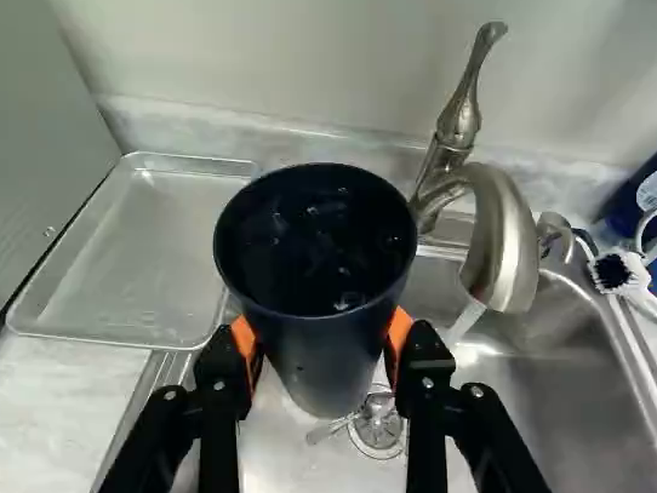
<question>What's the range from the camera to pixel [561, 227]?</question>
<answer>Around 16.3 inches.</answer>
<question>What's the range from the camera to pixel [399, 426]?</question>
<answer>Around 19.0 inches.</answer>
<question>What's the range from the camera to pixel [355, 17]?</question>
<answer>Around 13.9 inches.</answer>
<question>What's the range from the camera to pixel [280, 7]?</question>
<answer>Around 13.8 inches.</answer>
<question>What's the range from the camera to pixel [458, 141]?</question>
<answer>Around 13.1 inches.</answer>
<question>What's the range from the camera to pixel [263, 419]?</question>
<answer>Around 18.1 inches.</answer>
